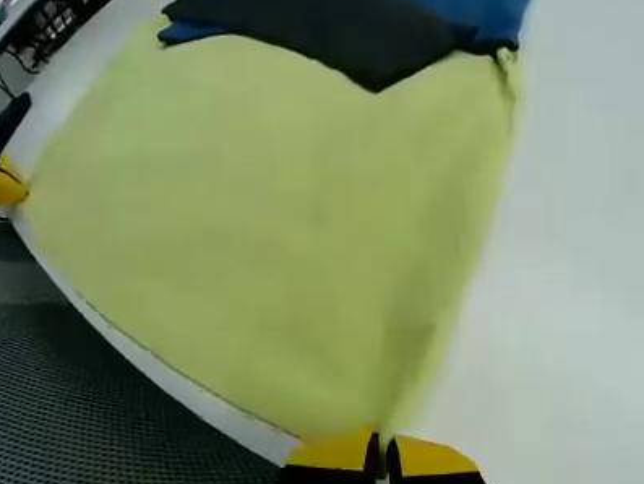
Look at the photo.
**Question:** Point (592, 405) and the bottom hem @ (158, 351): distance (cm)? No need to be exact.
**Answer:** 19 cm

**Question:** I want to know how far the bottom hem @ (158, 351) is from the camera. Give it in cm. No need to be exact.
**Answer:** 14 cm

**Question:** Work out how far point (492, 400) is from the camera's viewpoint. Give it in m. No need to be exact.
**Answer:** 0.11 m

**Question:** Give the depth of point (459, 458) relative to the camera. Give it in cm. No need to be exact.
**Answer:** 8 cm

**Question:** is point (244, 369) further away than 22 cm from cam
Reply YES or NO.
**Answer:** NO

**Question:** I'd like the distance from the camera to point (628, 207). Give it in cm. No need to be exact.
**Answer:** 12 cm

